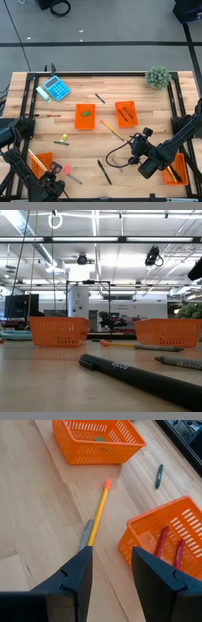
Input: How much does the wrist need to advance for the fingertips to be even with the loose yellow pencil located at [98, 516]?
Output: Approx. 160 mm.
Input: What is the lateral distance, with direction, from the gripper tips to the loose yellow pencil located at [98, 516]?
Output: Left 9 mm.
